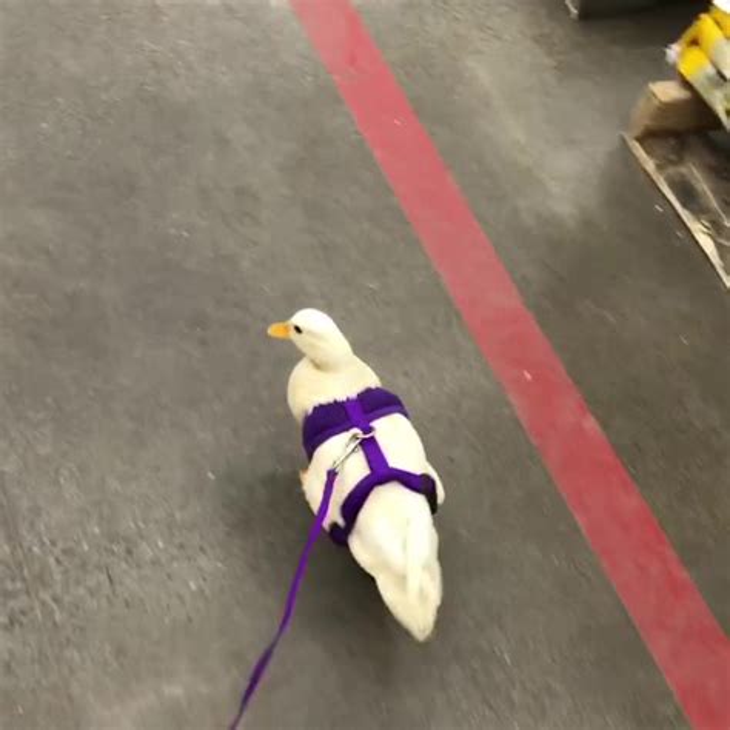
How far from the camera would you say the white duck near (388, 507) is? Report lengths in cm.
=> 168.3
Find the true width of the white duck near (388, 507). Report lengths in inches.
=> 5.4
